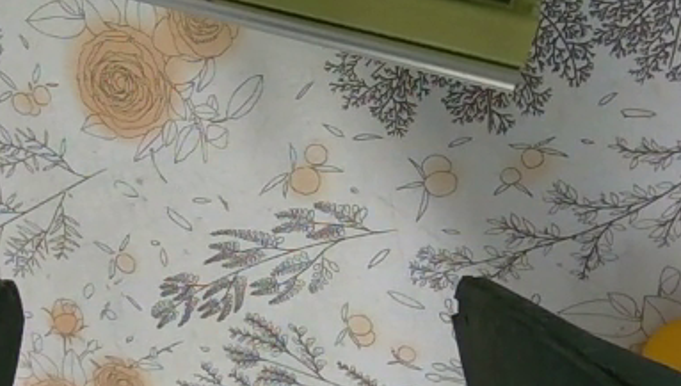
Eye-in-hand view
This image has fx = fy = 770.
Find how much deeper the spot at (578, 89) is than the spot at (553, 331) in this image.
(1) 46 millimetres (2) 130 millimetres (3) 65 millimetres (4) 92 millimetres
(2) 130 millimetres
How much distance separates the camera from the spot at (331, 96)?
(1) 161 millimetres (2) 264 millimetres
(2) 264 millimetres
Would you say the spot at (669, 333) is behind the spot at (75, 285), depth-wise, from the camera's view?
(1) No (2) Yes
(1) No
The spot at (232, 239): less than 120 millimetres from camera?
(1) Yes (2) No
(2) No
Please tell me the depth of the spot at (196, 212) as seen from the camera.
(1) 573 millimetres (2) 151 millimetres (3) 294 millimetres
(3) 294 millimetres
